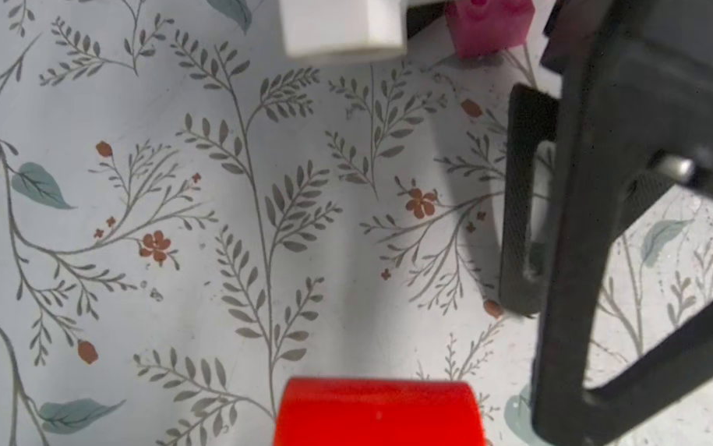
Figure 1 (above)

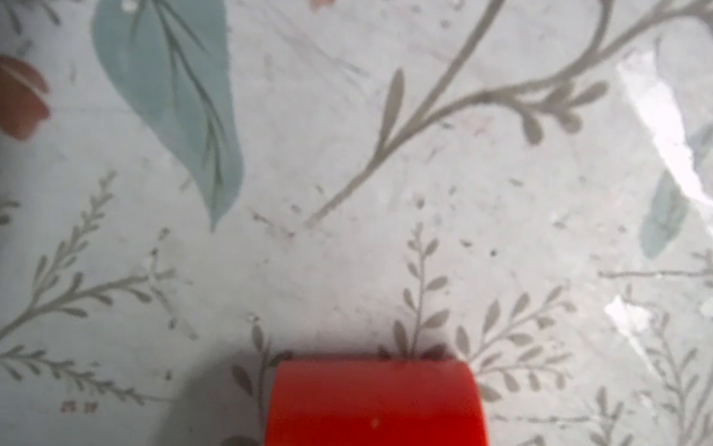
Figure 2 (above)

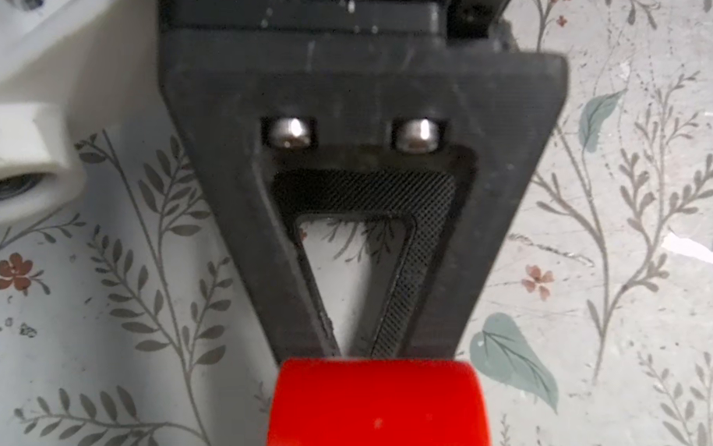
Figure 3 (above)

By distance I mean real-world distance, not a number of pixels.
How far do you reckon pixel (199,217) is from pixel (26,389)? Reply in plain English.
They're about 3.0 inches apart.
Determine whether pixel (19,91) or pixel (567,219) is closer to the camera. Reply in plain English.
It looks like pixel (19,91) is nearer.
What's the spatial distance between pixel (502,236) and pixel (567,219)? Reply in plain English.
The distance is about 3.3 inches.
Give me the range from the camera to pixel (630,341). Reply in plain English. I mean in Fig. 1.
The depth is 7.9 inches.
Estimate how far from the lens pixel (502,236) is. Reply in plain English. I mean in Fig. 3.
It's 4.3 inches away.
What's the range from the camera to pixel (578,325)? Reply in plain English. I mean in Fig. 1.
The depth is 4.2 inches.
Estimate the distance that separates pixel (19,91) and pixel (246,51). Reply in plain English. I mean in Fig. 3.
Just about 2.2 inches.
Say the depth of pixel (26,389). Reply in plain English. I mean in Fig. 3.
About 6.7 inches.
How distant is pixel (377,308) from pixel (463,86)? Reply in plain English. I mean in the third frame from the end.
approx 4.1 inches
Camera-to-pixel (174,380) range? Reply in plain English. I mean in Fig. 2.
3.6 inches.
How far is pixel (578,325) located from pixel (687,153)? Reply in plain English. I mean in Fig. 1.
That's roughly 1.5 inches.
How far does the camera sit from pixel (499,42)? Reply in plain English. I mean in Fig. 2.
3.1 inches, roughly.
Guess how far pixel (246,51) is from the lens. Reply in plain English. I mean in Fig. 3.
3.7 inches.
